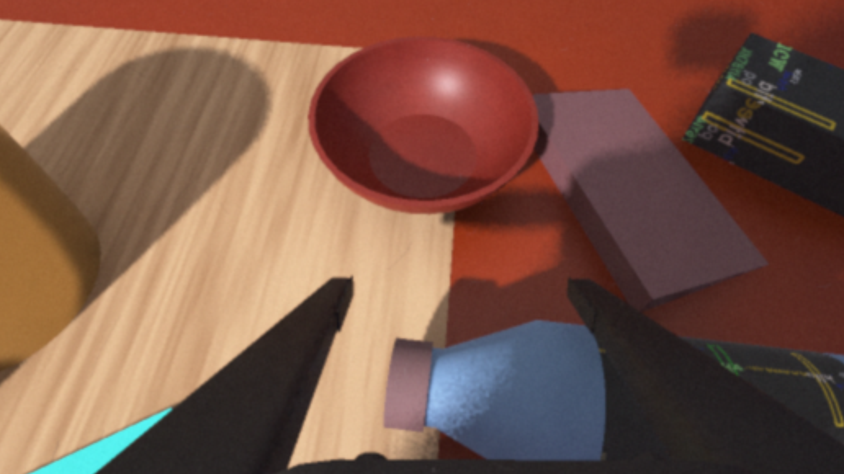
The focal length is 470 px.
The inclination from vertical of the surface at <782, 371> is 63°.
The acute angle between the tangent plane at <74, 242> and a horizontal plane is 85°.
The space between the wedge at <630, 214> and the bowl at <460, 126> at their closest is 11 mm.
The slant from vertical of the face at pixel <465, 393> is 62°.
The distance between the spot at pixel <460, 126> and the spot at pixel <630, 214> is 97 mm.
